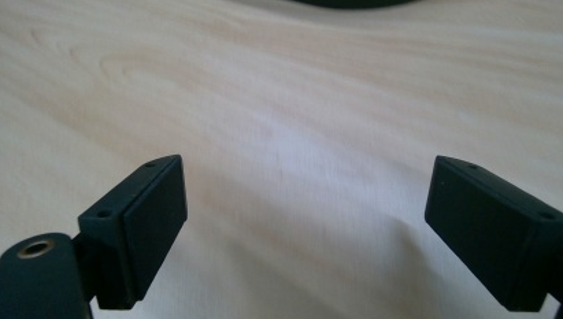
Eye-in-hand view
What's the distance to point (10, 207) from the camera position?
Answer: 5.4 in
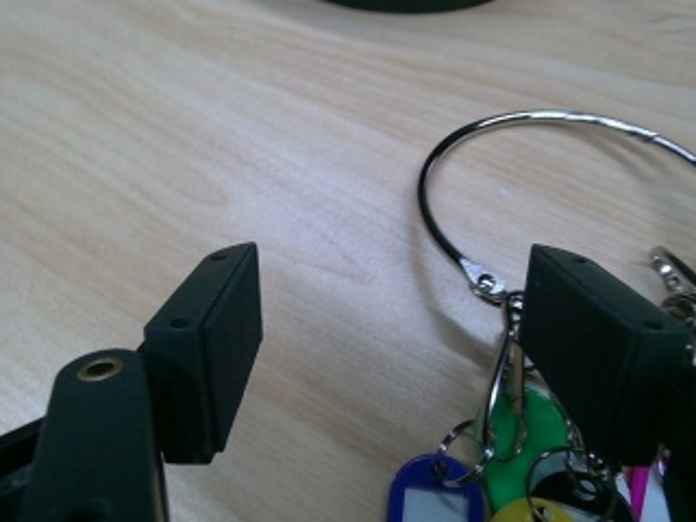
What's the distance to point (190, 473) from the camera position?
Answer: 4.4 in
